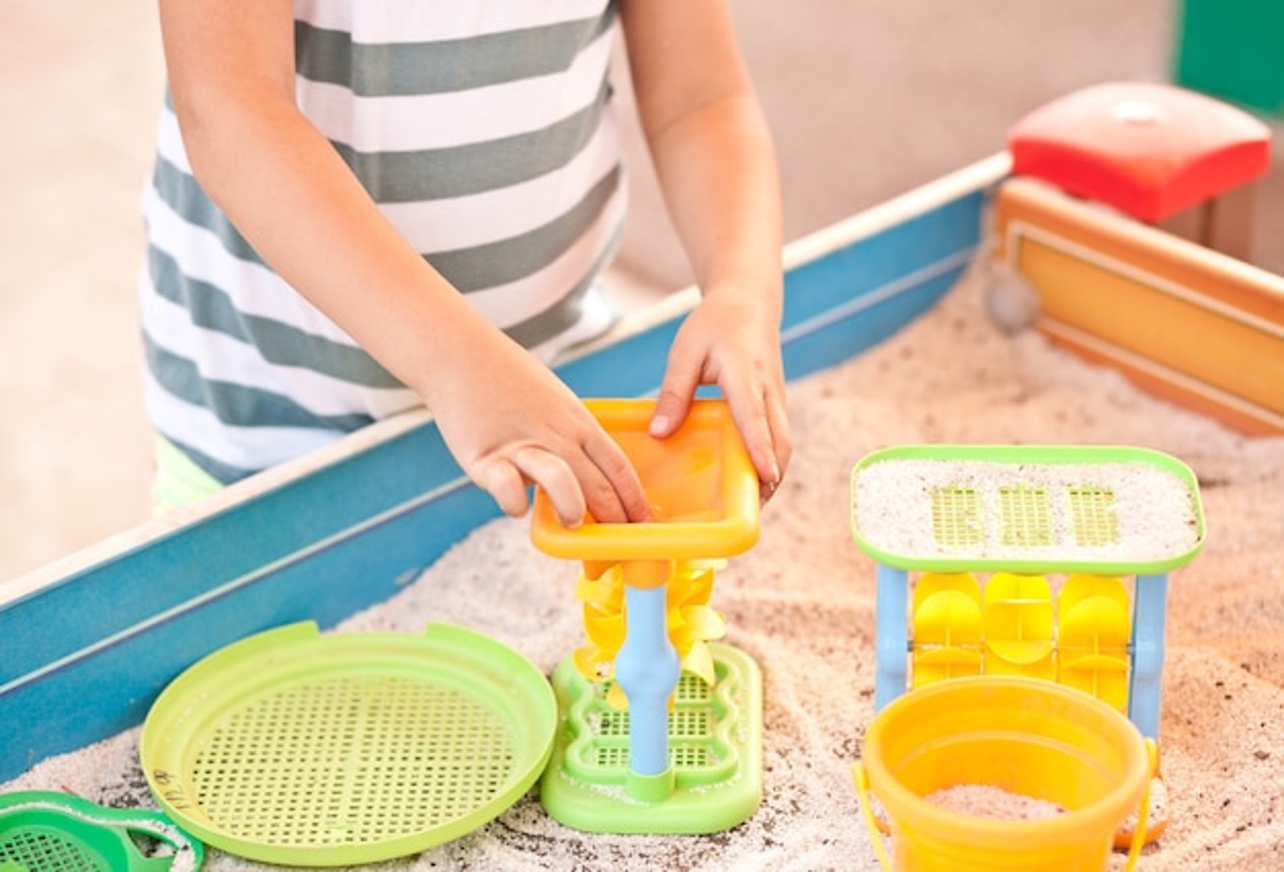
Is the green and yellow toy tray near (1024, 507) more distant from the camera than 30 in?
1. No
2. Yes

2

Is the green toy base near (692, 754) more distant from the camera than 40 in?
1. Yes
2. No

1

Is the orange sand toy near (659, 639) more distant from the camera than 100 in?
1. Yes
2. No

2

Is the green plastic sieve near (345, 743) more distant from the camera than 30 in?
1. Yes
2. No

1

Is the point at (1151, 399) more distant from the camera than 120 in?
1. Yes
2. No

2

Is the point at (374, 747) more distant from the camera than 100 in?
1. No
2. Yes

1

